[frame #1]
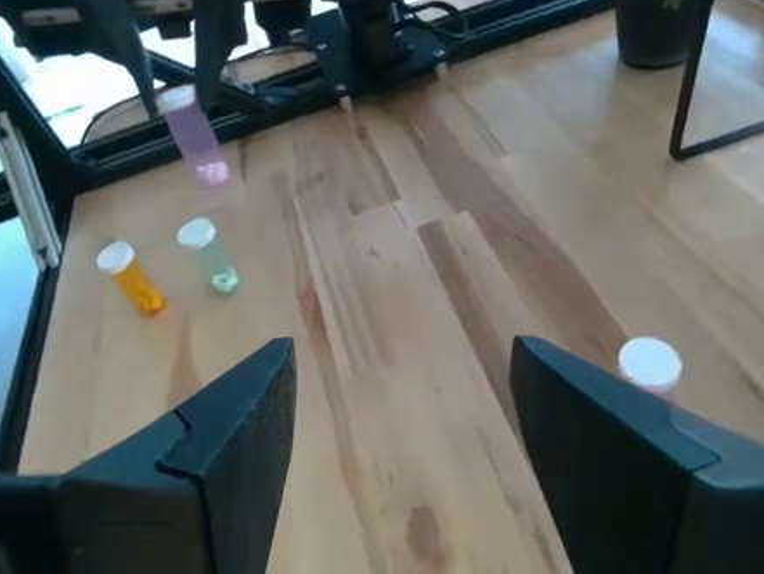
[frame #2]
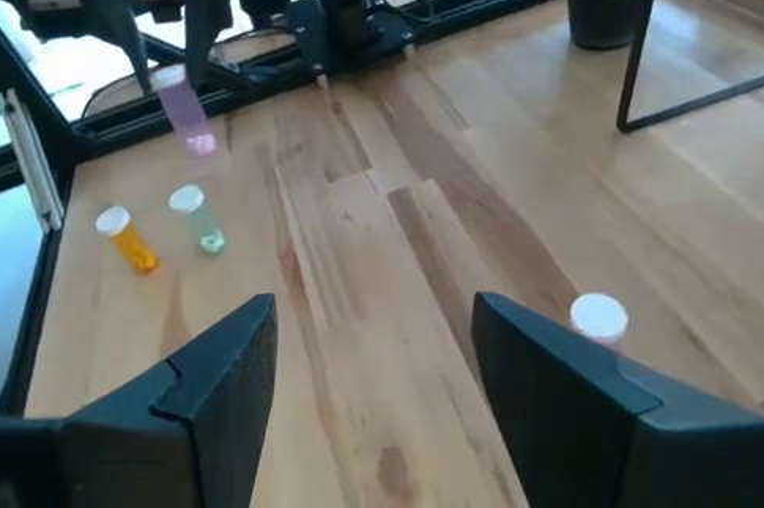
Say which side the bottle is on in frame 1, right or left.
left

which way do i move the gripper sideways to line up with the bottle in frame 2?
left

